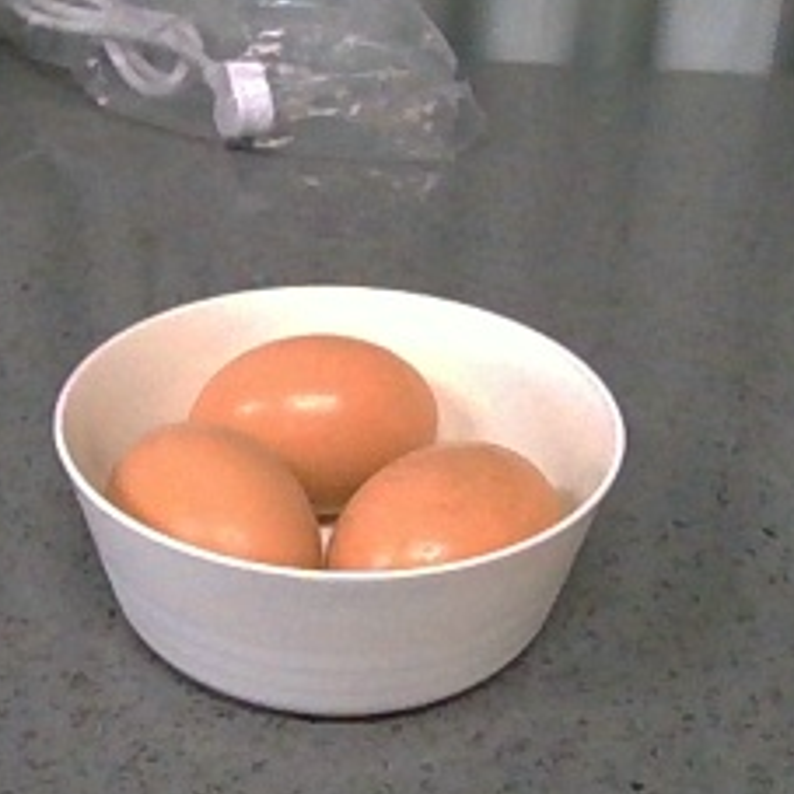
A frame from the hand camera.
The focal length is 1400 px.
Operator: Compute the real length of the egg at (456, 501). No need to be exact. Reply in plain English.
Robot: Along its longest axis, the egg at (456, 501) measures 4 centimetres.
